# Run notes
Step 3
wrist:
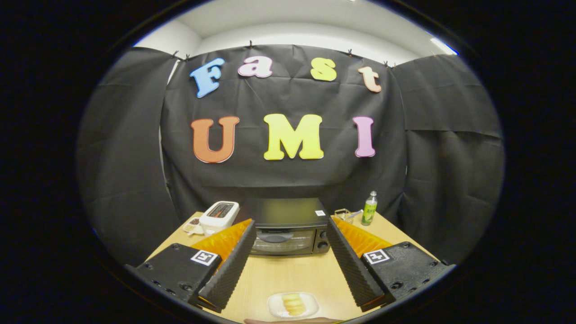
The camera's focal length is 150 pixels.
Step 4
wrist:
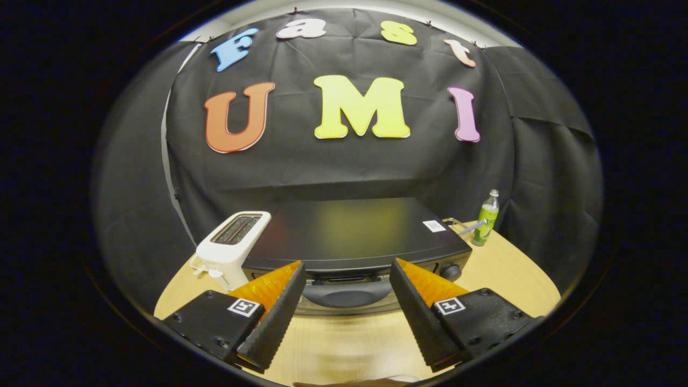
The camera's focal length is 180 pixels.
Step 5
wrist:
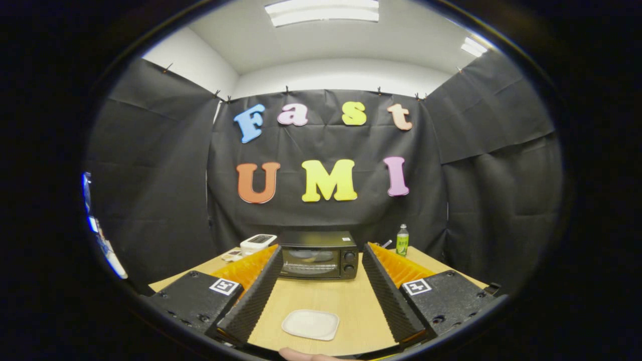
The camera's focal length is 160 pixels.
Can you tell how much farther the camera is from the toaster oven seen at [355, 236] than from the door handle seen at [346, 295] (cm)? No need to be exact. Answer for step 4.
About 8 cm
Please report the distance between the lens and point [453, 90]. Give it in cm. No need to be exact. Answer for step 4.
About 51 cm
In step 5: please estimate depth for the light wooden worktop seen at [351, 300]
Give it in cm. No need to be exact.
About 39 cm
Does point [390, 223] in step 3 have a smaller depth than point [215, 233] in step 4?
No
